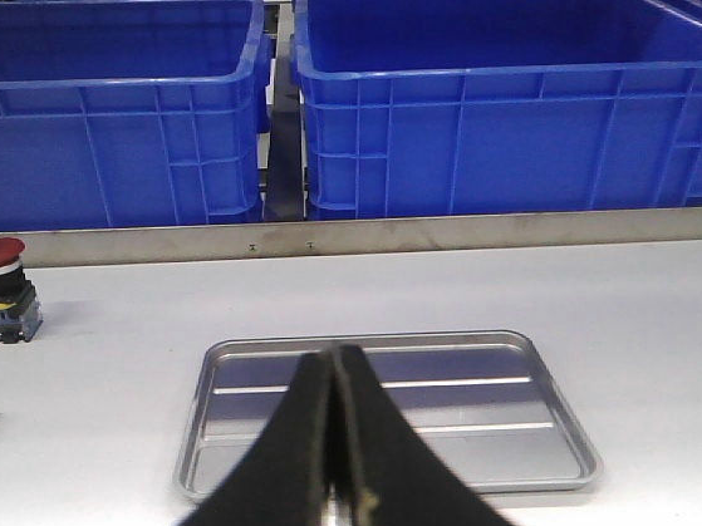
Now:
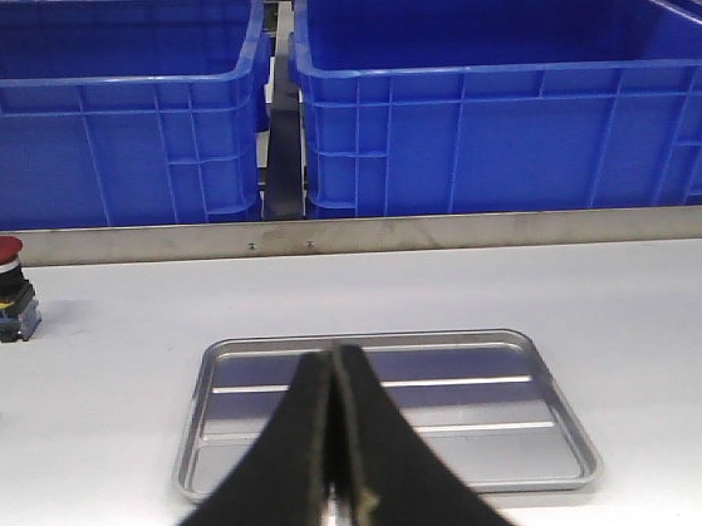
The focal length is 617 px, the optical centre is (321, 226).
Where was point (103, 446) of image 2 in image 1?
[104, 446]
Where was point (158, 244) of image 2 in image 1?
[159, 245]
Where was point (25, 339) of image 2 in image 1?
[27, 340]
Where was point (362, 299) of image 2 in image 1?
[362, 300]
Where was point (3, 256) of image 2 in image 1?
[4, 257]
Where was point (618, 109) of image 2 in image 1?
[618, 111]
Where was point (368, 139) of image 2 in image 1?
[369, 141]
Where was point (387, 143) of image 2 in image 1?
[388, 145]
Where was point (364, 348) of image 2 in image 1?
[365, 349]
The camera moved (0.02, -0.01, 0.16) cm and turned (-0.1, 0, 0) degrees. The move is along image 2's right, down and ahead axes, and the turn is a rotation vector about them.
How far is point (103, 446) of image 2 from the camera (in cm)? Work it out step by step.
Match in image 1: (104, 446)
Lens distortion: small
With the camera's turn undone = (104, 446) rotated by (0.1, 0, 0) degrees = (104, 445)
Disparity in x = 104 - 103 = 1 px, too small to triangulate
Depth by eye ~ 38.0 cm
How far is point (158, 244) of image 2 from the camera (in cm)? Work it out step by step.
Match in image 1: (159, 245)
Lens distortion: small
With the camera's turn undone = (159, 245) rotated by (0.1, 0, 0) degrees = (159, 244)
Disparity in x = 159 - 158 = 1 px, too small to triangulate
Depth by eye ~ 60.2 cm
